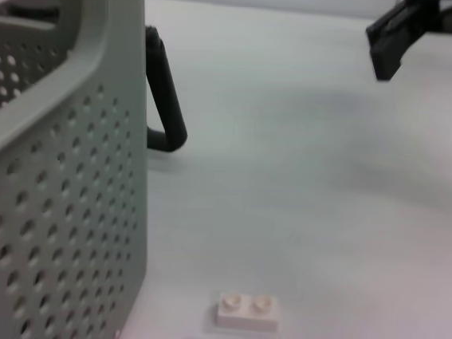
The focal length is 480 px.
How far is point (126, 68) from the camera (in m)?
0.191
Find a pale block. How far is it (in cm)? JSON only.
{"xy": [249, 310], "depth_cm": 25.3}
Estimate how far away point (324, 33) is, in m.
0.638
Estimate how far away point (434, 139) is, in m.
0.415
